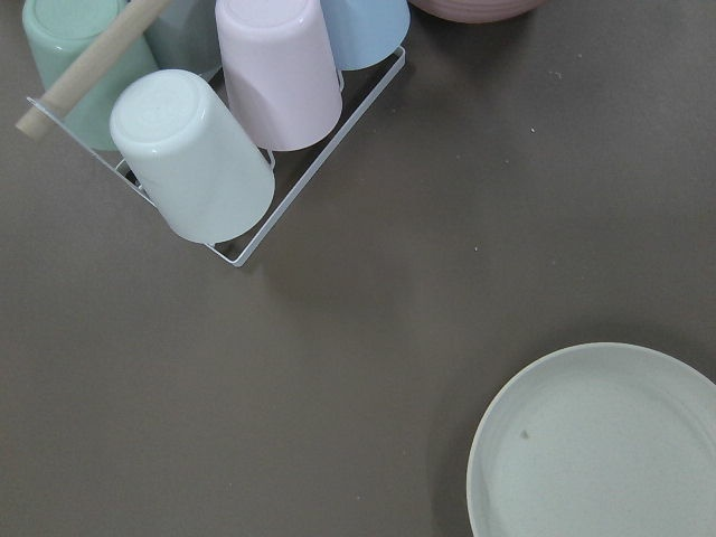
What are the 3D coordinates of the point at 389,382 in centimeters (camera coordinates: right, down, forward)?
(2.3, 8.2, 38.8)

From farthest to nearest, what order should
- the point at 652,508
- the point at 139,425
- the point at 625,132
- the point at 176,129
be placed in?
the point at 625,132 > the point at 139,425 > the point at 652,508 > the point at 176,129

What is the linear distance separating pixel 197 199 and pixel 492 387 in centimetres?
24.5

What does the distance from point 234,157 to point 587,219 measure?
0.899ft

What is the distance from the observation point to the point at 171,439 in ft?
1.274

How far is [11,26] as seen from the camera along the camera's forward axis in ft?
1.555

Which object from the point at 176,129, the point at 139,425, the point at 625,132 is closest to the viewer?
the point at 176,129

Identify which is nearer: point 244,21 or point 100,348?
point 244,21

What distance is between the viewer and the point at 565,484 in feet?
1.189

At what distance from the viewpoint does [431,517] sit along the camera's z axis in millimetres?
367

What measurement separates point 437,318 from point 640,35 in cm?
29.6

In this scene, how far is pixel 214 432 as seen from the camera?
0.388 metres

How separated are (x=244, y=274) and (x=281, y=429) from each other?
12.2 cm

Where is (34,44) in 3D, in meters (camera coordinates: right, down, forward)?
(-0.177, -0.124, 0.283)

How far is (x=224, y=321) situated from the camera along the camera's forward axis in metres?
0.405

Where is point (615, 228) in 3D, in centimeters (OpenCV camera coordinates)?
(19.9, -3.3, 40.2)

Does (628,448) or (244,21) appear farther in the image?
(628,448)

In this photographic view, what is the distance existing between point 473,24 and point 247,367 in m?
0.343

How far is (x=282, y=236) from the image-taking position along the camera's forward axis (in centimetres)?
41.7

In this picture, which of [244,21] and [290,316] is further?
[290,316]

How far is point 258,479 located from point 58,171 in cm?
30.4

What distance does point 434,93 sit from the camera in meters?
0.435

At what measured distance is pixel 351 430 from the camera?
1.255 ft
